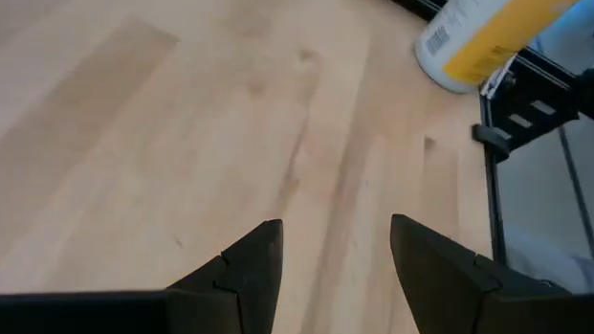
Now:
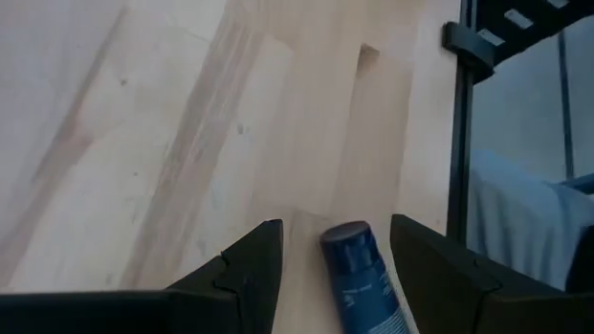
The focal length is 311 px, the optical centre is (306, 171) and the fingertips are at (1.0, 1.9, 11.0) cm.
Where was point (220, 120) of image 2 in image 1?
[356, 177]
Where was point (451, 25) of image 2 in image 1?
[477, 125]
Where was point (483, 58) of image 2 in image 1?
[501, 147]
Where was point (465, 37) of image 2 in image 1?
[486, 133]
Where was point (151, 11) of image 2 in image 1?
[318, 119]
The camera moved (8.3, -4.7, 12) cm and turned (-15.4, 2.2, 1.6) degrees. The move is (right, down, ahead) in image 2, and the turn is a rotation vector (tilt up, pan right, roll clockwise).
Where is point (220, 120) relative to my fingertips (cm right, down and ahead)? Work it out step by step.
Same point in image 1: (356, 177)
Lens distortion: small
With the camera's turn undone = (356, 177) rotated by (15.4, -2.2, -1.6) degrees = (344, 91)
Disparity in x = 344 − 220 = 124 px
Pixels from centre = 344 − 306 = 38 px
Depth = (focal length × move right − pixels from centre × move ahead) / disparity = (311 × 8.3 − 38 × 12) / 124 = (2581.3 − 456) / 124 = 2125.3 / 124 = 17.1 cm
Right of the camera = (x − centre x) × depth / focal length = (220 − 306) × 17.1 / 311 = -4.7 cm
Down from the camera = (y − centre y) × depth / focal length = (120 − 171) × 17.1 / 311 = -2.8 cm
Offset = (right, down, depth) − fingertips = (-4.7, -2.8, 17.1) − (1.0, 1.9, 11.0) = (-5.7, -4.7, 6.1) cm
Is that point where the fingertips would close? no
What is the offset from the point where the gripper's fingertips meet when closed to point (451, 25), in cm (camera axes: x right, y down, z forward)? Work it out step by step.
Same point in image 1: (477, 125)
Lens distortion: small, but the shift is too small to rely on once the turn is undone
Estimated depth ≈ 25.9 cm
Right of the camera ≈ 12.3 cm
Down from the camera ≈ -12.3 cm
Offset = (right, down, depth) − fingertips = (12.3, -12.3, 25.9) − (1.0, 1.9, 11.0) = (11.3, -14.2, 14.9) cm
Is that point where the fingertips would close? no
